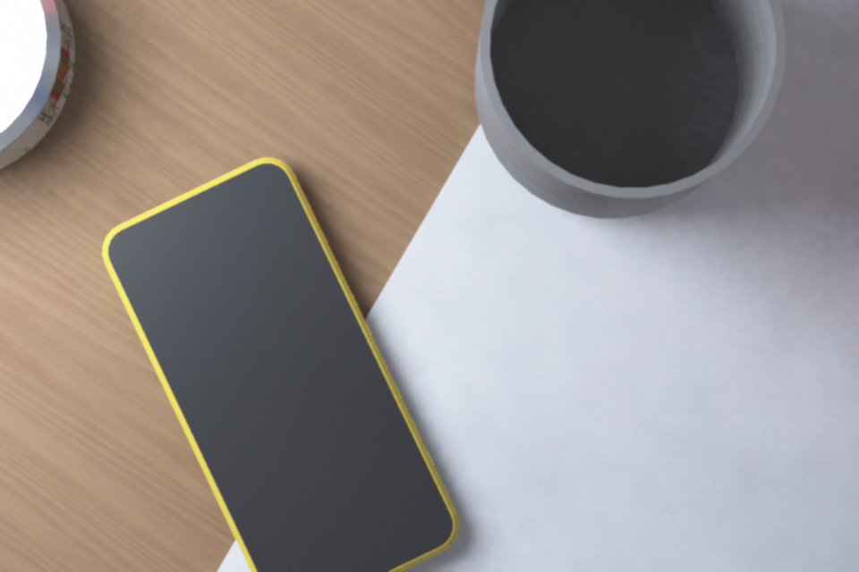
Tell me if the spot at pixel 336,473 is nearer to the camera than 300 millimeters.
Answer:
No.
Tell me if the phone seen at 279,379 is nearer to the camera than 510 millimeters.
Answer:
No.
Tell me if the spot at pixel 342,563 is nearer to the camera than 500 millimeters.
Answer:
No.
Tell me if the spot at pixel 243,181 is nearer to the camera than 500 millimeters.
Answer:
No.
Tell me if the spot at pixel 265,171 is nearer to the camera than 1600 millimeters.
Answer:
Yes.
